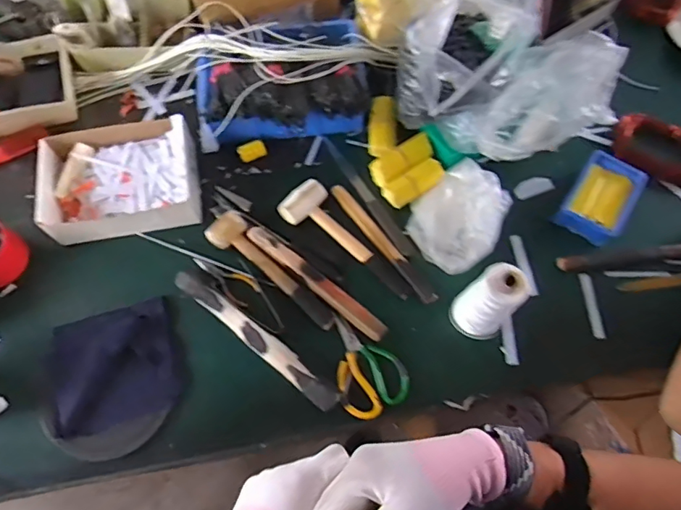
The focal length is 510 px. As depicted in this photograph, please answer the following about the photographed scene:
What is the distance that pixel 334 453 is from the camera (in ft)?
1.478

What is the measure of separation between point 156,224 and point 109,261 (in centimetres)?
9.6

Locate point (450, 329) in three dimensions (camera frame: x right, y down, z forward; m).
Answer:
(0.179, 0.121, 0.826)

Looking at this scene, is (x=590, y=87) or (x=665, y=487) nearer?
(x=665, y=487)

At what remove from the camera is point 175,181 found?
878mm

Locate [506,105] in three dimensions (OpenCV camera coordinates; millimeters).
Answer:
(270, -243, 821)

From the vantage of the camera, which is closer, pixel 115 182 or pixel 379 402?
pixel 379 402

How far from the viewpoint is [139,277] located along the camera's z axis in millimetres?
838

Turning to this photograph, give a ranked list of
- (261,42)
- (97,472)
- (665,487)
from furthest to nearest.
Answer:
1. (261,42)
2. (97,472)
3. (665,487)

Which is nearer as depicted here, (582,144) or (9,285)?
(9,285)

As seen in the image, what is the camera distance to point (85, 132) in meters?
0.892

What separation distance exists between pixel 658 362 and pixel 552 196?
33.9cm

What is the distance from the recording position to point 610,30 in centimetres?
110.3

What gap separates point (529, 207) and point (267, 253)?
1.572 feet

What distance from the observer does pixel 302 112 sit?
2.765ft

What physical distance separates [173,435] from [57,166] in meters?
0.500

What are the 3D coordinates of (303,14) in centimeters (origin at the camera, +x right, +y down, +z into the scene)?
(-7.8, -50.1, 105.4)

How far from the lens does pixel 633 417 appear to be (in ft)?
3.388

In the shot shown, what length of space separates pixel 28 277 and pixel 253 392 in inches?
16.52

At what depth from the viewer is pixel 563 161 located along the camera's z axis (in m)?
0.984

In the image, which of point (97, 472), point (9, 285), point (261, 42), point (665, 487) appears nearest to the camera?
point (665, 487)

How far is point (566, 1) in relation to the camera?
1050 mm

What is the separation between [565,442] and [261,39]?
2.691 ft
